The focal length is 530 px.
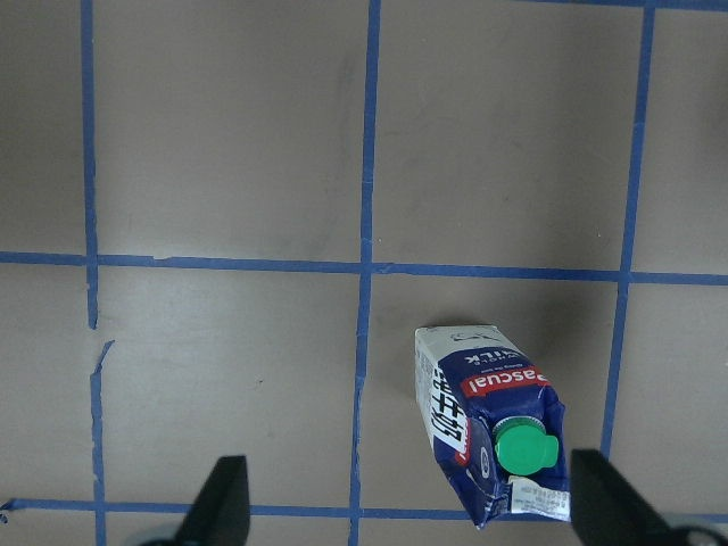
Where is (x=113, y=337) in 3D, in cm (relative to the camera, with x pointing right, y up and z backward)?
(-23.3, -5.9, -48.6)

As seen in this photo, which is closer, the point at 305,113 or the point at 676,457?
the point at 305,113

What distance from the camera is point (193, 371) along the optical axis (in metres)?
0.492

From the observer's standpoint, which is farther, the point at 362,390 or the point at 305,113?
the point at 362,390

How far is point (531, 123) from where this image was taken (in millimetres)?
465

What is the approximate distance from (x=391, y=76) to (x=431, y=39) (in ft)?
0.151

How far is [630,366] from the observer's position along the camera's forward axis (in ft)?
1.642

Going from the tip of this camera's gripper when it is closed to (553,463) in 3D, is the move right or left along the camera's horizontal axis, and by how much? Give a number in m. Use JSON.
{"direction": "right", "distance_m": 0.095}

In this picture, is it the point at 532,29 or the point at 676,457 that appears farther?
the point at 676,457

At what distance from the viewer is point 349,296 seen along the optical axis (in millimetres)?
485

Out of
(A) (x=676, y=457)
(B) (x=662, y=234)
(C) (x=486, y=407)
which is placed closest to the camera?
(C) (x=486, y=407)

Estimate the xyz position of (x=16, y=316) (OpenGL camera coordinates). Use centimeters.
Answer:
(-31.9, -4.0, -48.1)

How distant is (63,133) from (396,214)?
0.299 meters

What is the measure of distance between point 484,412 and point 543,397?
0.038 m

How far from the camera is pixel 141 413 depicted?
49.7cm

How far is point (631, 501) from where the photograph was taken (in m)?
0.116

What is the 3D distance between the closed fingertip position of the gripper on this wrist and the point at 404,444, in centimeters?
36.4

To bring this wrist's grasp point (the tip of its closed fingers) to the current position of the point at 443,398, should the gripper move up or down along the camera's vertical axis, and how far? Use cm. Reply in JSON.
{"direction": "down", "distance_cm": 3.0}

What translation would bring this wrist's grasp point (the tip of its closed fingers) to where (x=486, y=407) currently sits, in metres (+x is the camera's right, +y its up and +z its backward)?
(0.059, -0.022, -0.151)

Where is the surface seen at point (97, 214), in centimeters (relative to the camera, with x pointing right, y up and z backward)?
(-23.9, 5.2, -46.9)

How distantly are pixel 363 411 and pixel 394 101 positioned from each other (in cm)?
28.4

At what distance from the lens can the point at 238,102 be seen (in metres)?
0.457

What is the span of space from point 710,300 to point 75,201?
0.586 m

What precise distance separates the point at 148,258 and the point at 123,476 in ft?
0.699

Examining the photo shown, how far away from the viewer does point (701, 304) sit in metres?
0.493

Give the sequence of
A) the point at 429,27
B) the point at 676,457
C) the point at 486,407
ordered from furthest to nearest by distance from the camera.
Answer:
the point at 676,457 → the point at 429,27 → the point at 486,407

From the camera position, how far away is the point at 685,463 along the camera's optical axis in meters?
0.516
